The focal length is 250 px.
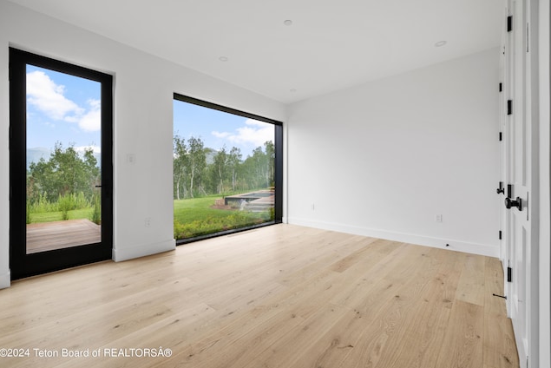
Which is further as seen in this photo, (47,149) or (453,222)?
(453,222)

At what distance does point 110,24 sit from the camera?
2.70 m

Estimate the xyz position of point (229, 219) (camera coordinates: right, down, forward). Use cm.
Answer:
(-85, 65, 467)

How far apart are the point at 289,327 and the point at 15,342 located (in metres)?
1.70

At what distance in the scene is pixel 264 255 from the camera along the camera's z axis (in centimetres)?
327

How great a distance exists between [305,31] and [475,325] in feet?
10.0

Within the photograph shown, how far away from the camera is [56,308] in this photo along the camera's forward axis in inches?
77.0

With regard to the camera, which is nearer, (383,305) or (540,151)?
(540,151)

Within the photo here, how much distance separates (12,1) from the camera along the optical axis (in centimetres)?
234

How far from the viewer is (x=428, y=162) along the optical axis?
3673 millimetres

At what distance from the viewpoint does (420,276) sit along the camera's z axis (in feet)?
8.52

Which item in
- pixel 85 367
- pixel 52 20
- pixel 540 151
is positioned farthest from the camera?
pixel 52 20

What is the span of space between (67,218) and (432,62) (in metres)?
5.01

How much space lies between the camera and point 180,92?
3623 millimetres

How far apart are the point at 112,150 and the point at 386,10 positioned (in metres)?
3.37

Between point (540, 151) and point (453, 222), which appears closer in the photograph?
point (540, 151)

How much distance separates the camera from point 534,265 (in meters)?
0.79

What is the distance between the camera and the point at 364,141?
4308 mm

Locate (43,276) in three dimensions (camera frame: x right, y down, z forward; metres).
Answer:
(-2.37, 0.94, 2.59)

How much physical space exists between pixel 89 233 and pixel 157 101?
5.99 ft

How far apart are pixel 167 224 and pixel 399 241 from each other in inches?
136

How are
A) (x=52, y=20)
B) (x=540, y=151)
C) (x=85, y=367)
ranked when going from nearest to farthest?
(x=540, y=151), (x=85, y=367), (x=52, y=20)

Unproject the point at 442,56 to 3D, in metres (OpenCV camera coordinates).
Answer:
(2.24, -1.70, 3.39)
